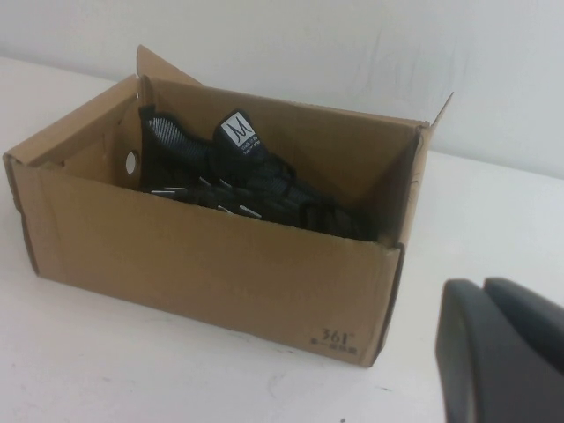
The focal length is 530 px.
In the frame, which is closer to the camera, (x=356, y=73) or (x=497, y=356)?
(x=497, y=356)

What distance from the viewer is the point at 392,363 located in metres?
0.422

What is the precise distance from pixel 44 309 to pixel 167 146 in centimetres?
18.9

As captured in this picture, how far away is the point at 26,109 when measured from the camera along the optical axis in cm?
75.0

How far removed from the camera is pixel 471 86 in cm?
71.0

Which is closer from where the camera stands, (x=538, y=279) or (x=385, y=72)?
(x=538, y=279)

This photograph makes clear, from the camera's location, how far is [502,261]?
1.773ft

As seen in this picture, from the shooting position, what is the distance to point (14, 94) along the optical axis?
78.9cm

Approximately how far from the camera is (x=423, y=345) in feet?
1.442

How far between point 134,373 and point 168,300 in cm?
6.9

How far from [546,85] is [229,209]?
45.9cm

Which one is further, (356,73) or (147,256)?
(356,73)

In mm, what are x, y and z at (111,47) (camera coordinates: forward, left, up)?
(865, 264, 276)

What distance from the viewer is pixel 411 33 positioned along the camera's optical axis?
700 mm

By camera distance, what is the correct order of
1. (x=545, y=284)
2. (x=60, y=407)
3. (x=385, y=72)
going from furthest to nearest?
(x=385, y=72)
(x=545, y=284)
(x=60, y=407)

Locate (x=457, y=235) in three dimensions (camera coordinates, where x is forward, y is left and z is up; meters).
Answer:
(0.572, -0.197, -0.020)

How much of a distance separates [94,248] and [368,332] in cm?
23.4

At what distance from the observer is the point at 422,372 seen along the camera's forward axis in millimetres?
417

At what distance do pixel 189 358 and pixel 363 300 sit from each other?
0.468 ft

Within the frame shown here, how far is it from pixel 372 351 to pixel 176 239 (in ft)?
0.571

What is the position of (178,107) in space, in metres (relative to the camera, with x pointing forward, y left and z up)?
(0.591, 0.107, 0.123)

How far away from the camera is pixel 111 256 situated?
44.5 centimetres

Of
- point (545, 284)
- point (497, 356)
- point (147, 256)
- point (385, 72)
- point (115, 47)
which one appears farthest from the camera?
point (115, 47)
